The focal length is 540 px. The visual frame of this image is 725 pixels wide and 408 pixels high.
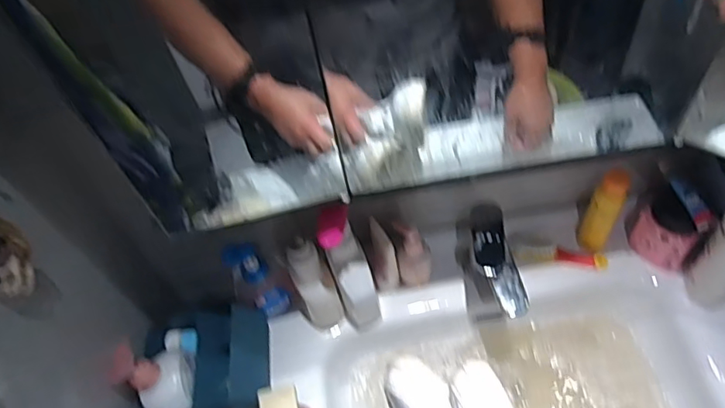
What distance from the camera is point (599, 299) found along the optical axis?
862mm

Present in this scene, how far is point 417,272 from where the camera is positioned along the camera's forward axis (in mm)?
855

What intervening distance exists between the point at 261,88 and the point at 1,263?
0.485 meters

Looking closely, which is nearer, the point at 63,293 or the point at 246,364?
the point at 63,293

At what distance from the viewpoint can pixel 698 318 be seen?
78.7 centimetres

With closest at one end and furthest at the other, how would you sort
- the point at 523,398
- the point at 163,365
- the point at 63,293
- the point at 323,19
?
1. the point at 63,293
2. the point at 163,365
3. the point at 523,398
4. the point at 323,19

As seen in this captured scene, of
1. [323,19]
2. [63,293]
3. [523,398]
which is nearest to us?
[63,293]

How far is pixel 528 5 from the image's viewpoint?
933mm

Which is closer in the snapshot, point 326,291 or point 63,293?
point 63,293

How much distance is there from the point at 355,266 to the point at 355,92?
0.319m

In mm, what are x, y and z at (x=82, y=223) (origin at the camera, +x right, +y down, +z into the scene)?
(-353, 25, 719)

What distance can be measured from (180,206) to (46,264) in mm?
337

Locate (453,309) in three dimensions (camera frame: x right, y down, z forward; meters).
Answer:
(0.155, 0.177, 0.900)

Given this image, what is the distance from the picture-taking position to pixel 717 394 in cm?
73.1

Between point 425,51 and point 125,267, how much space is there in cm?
63.0

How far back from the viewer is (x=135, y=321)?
816mm

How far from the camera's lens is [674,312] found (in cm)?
79.4

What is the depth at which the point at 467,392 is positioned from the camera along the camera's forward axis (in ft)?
1.736

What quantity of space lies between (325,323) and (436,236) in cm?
22.5

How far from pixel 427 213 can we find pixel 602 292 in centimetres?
31.7

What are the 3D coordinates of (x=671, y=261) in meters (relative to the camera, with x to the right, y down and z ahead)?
(0.488, 0.090, 0.812)

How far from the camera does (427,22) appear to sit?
0.994m
